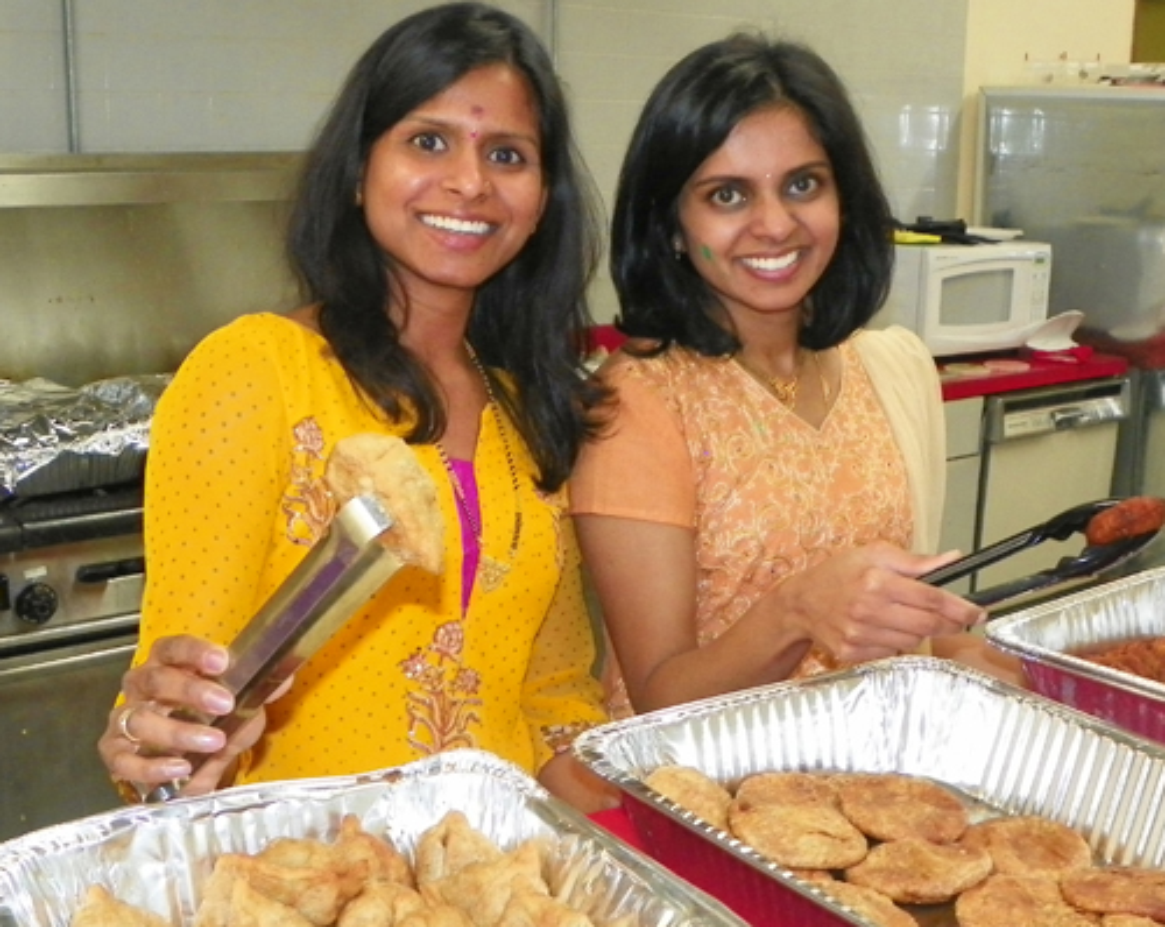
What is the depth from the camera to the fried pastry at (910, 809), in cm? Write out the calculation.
Edges: (839, 805), (966, 810)
True span parallel to the image plane ≈ 10.3 cm
Span in pixels = √((966 - 839)² + (810 - 805)²) = 127 px
Focal length ≈ 1450 px
Distance from the camera = focal length · true span / span in pixels = 1450 · 10.3 / 127 = 117.6 cm
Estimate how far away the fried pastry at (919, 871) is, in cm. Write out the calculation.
Edges: (844, 871), (990, 871)
True span parallel to the image plane ≈ 10.9 cm
Span in pixels = 990 - 844 = 146 px
Distance from the camera = focal length · true span / span in pixels = 1450 · 10.9 / 146 = 108.3 cm
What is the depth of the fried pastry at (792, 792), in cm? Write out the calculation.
Edges: (734, 791), (836, 790)
True span parallel to the image plane ≈ 8.4 cm
Span in pixels = √((836 - 734)² + (791 - 790)²) = 102 px
Distance from the camera = focal length · true span / span in pixels = 1450 · 8.4 / 102 = 119.4 cm
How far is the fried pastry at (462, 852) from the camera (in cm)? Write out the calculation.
Edges: (416, 881), (499, 847)
True span parallel to the image plane ≈ 6.2 cm
Span in pixels = √((499 - 416)² + (881 - 847)²) = 90 px
Distance from the camera = focal length · true span / span in pixels = 1450 · 6.2 / 90 = 99.9 cm
